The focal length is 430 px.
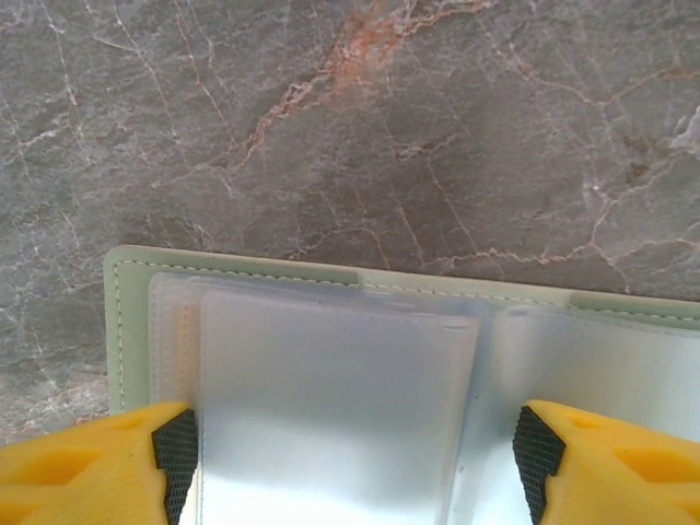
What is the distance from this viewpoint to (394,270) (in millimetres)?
91

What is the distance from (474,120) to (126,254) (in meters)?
0.081

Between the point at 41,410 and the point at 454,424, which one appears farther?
the point at 41,410

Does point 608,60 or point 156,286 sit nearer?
point 608,60

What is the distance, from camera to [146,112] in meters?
0.090

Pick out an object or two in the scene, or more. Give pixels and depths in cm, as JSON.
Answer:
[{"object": "card holder", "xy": [328, 361], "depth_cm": 8.5}, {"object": "table", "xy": [328, 131], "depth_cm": 8.6}]

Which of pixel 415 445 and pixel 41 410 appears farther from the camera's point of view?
pixel 41 410

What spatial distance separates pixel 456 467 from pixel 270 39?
0.313 ft

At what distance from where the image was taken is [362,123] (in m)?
0.085

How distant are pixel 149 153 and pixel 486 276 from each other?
76 mm

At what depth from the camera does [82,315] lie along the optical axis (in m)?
0.103

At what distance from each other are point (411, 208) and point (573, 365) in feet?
0.152

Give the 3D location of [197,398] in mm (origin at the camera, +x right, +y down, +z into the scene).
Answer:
(-34, 31, 93)

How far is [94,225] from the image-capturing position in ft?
0.319

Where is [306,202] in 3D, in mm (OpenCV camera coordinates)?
(-10, -12, 90)

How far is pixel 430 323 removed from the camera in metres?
0.083

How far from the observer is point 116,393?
0.352 ft

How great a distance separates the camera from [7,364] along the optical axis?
0.359 ft
